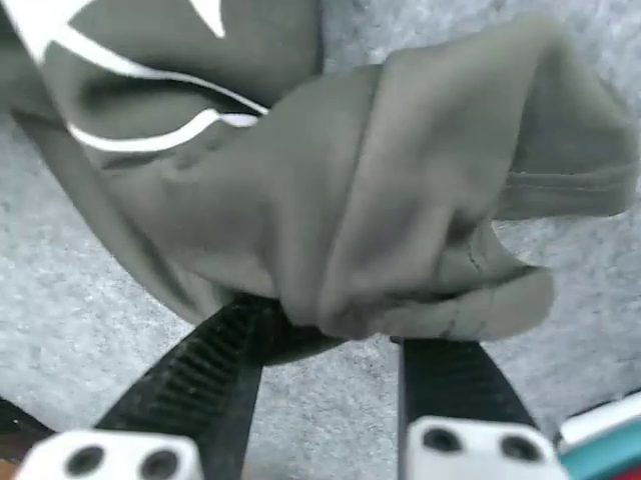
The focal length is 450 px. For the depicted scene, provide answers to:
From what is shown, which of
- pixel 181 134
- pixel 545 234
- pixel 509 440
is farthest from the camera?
pixel 545 234

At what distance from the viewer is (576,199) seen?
0.13 m

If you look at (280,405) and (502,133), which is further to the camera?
(280,405)

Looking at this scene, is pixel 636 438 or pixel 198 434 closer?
pixel 198 434

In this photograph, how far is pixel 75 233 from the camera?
16.4cm

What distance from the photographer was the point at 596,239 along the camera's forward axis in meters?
0.15

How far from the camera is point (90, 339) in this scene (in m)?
0.19

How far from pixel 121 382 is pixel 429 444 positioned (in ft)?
0.55

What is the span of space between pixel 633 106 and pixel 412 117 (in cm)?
7.4

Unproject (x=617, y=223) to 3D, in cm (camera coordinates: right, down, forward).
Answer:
(9.8, -0.3, 14.7)

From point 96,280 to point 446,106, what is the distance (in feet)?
0.46

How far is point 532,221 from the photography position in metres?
0.15

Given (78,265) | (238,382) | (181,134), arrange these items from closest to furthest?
1. (238,382)
2. (181,134)
3. (78,265)

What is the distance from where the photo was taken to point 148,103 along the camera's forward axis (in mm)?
115

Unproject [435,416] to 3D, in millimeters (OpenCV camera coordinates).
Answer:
(22, 33, 83)

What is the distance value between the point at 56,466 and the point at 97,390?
0.15m

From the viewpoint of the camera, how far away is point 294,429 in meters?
0.21

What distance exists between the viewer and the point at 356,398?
7.71 inches

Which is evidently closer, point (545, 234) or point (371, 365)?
point (545, 234)

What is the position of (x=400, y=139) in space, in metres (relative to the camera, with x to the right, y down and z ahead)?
(0.019, -0.021, 0.102)

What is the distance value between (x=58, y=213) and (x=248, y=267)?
82mm

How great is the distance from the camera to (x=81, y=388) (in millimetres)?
205

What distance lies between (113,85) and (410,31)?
3.07 inches
